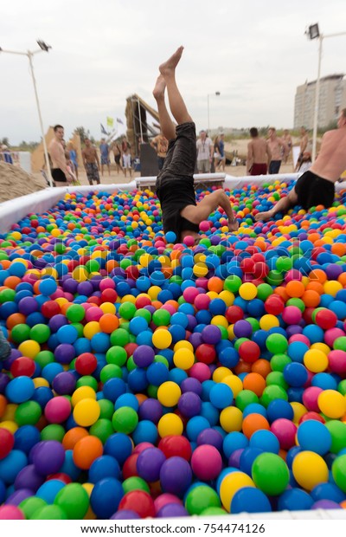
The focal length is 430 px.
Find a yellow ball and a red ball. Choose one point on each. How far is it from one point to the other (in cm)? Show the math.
Yellow ball: pixel (310, 469), depth ≈ 85.9 cm
Red ball: pixel (138, 503), depth ≈ 79.9 cm
Gap across the image ≈ 33.8 cm
Depth gap = 85.9 - 79.9 = 6.0 cm
Straight-line distance = √(gap across the image² + depth gap²) = √(33.8² + 6.0²) = 34.3 cm
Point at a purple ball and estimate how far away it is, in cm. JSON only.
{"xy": [150, 463], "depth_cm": 90.4}
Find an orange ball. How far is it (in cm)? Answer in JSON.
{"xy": [86, 451], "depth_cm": 94.0}
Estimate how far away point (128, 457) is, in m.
0.967
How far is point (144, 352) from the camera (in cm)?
116.0
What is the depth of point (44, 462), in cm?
91.4
